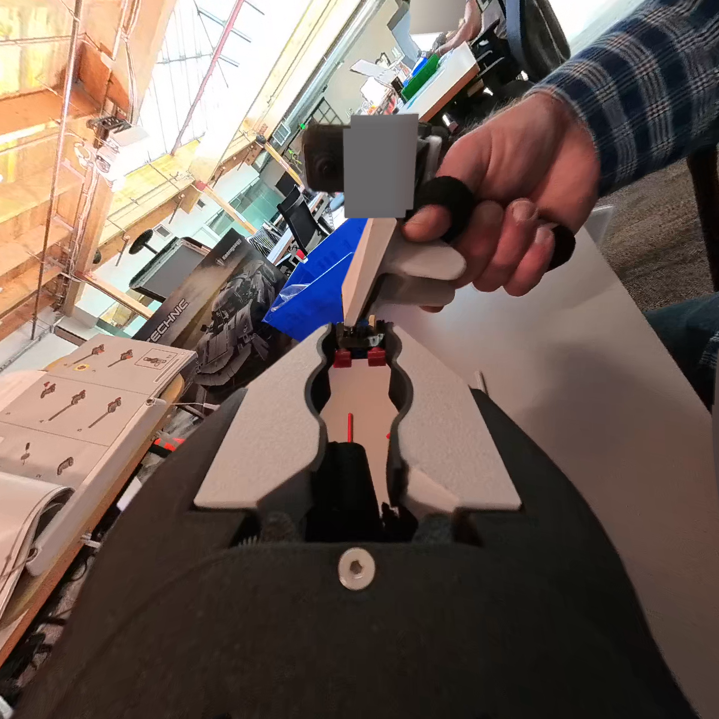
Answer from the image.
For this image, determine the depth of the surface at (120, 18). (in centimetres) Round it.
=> 311 cm.
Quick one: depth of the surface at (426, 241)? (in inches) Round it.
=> Depth: 7 in.
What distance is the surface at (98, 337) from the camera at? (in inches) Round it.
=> Depth: 21 in.
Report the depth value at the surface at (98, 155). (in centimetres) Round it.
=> Approximately 352 cm.
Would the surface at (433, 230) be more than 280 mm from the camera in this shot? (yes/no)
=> no
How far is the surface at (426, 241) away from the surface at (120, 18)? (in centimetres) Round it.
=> They're about 518 cm apart.
